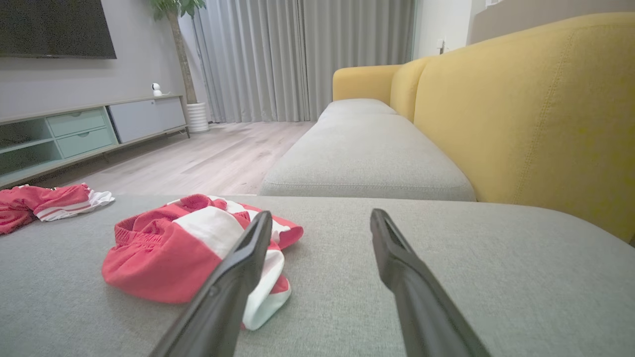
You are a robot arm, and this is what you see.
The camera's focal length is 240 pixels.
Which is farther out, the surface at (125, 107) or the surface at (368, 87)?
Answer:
the surface at (368, 87)
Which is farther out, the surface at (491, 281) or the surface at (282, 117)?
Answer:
the surface at (282, 117)
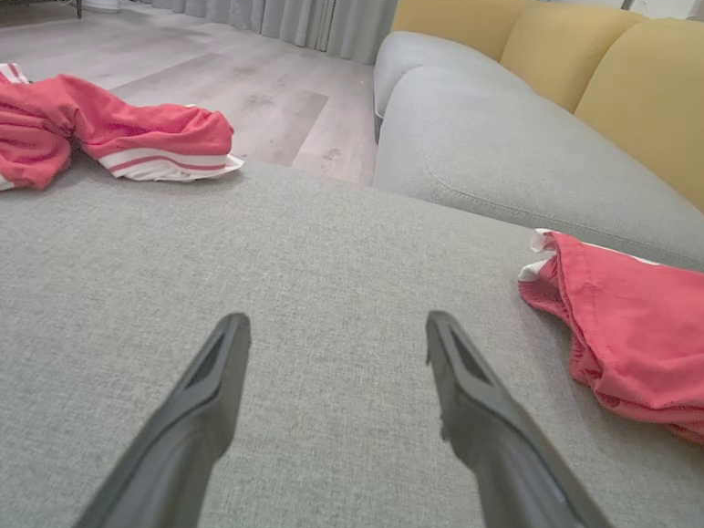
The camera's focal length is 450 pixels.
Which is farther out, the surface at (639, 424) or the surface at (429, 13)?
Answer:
the surface at (429, 13)
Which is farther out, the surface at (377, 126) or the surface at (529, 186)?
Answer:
the surface at (377, 126)
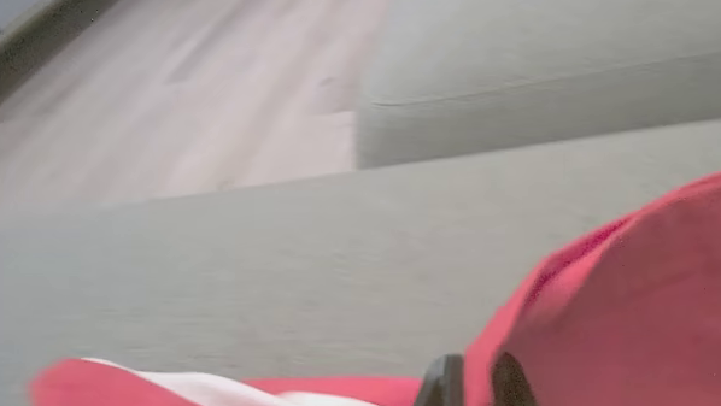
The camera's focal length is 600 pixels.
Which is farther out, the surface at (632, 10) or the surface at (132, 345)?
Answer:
the surface at (632, 10)
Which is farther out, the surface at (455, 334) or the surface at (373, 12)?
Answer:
the surface at (373, 12)
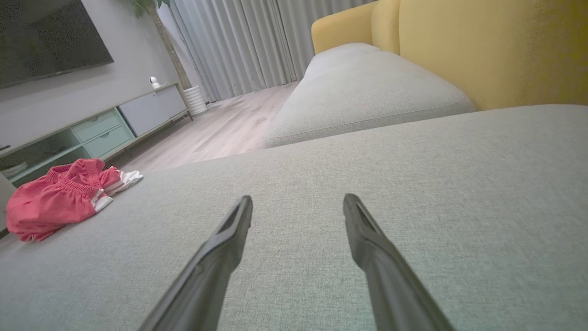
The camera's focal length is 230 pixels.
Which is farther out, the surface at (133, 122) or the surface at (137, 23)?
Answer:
the surface at (137, 23)
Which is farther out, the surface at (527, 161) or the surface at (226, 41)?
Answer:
the surface at (226, 41)
